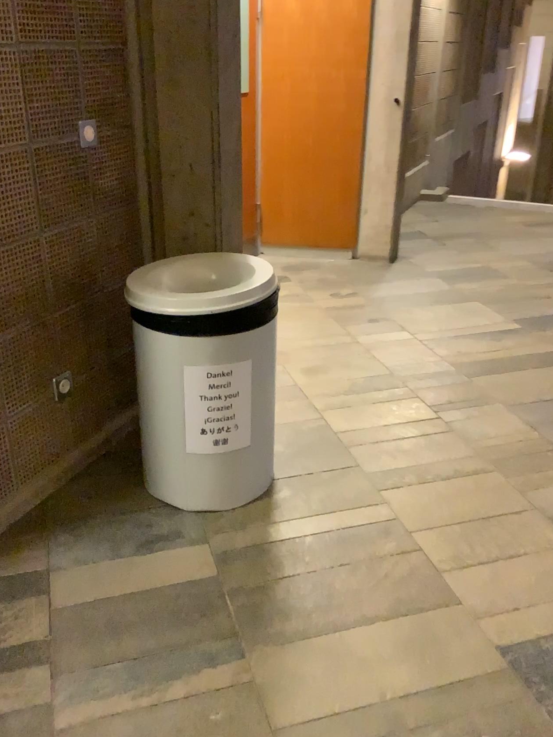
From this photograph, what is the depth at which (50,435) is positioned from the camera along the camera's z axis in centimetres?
227

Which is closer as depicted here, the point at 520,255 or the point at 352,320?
the point at 352,320

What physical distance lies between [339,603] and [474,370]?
163 centimetres

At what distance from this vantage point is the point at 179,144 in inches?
89.4

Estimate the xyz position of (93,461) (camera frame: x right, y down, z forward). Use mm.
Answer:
(-641, 328, 2453)

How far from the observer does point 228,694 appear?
159 centimetres

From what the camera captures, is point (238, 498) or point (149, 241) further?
point (149, 241)

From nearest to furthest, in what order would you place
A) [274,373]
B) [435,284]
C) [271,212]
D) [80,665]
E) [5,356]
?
[80,665] → [5,356] → [274,373] → [435,284] → [271,212]

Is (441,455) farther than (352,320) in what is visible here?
No

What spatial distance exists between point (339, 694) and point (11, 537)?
108cm

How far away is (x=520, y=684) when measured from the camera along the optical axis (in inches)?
64.4

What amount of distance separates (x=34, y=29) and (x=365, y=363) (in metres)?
1.95

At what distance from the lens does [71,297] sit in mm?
2233

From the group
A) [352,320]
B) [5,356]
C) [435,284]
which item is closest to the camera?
[5,356]

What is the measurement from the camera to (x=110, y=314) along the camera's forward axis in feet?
8.03

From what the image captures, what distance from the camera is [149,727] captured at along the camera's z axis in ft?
4.96

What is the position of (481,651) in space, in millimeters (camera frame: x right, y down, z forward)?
(504, 699, 1722)

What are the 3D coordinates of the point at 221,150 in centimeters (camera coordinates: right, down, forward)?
(-18, -73, 234)

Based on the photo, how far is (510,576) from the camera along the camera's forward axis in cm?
195

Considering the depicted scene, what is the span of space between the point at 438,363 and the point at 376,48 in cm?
214

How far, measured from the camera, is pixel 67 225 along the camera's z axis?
2151mm

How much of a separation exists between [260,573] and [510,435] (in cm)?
120

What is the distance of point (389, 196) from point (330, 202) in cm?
40
